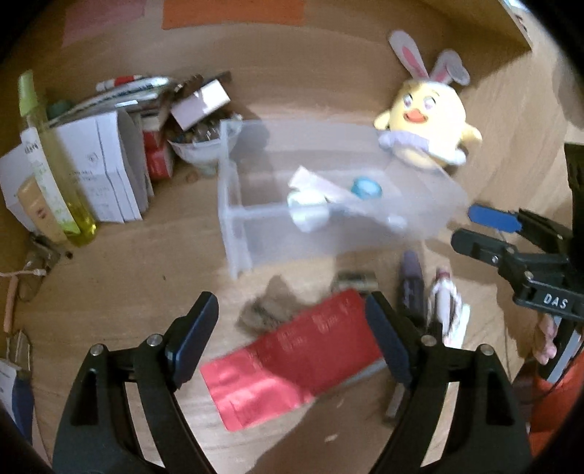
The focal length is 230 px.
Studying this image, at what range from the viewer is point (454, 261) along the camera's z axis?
22.9cm

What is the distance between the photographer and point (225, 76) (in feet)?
0.781

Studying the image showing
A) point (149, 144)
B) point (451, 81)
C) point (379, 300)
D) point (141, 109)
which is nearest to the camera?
point (379, 300)

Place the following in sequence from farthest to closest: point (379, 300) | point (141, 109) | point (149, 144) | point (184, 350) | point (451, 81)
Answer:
point (451, 81) > point (149, 144) > point (141, 109) > point (379, 300) > point (184, 350)

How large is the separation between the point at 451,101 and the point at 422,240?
264 mm

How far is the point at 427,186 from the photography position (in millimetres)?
257

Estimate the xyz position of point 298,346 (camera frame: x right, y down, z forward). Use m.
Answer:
(0.004, 0.072, 0.132)

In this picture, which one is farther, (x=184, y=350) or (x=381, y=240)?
(x=381, y=240)

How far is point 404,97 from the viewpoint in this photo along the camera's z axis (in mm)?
314

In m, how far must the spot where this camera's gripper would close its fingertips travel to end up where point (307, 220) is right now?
0.054

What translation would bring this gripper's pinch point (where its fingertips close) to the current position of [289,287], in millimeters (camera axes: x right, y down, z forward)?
(-2, 11, 60)

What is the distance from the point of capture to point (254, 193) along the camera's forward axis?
0.876ft

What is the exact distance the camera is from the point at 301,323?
5.57 inches

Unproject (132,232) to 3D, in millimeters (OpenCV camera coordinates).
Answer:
(-180, -3, 208)

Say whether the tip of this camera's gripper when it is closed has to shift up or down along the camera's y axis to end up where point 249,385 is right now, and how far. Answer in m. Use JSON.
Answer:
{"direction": "down", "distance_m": 0.063}

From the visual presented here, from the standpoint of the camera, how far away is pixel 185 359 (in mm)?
65

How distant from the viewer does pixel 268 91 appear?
310 mm

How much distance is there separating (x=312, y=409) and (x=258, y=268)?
128 mm

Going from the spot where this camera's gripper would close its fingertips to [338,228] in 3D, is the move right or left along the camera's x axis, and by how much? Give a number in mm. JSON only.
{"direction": "right", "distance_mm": 38}

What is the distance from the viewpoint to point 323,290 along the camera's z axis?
19.1 cm

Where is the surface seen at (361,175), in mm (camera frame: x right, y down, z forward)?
(108, -92, 326)

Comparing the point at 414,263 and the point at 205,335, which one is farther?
the point at 414,263

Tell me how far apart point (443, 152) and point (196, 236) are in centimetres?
37.2

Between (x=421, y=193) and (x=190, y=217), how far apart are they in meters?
0.297

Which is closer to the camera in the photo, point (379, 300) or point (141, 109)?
point (379, 300)

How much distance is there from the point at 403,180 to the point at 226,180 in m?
0.266

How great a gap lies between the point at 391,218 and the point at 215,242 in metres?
0.168
